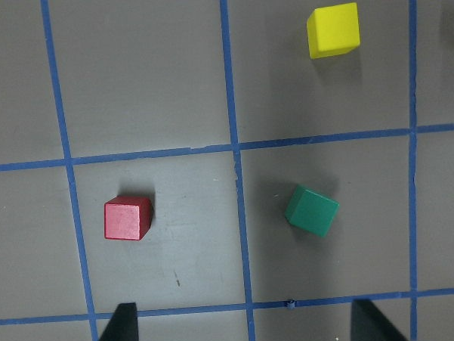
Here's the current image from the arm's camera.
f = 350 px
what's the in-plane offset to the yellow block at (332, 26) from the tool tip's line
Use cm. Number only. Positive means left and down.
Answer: -12.4, -21.2
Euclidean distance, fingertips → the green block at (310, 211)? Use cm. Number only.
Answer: 30.5
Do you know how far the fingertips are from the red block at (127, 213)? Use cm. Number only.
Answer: 32.1
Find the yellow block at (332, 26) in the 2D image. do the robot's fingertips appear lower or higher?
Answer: lower
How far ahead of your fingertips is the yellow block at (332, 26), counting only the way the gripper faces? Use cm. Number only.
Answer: 27.8
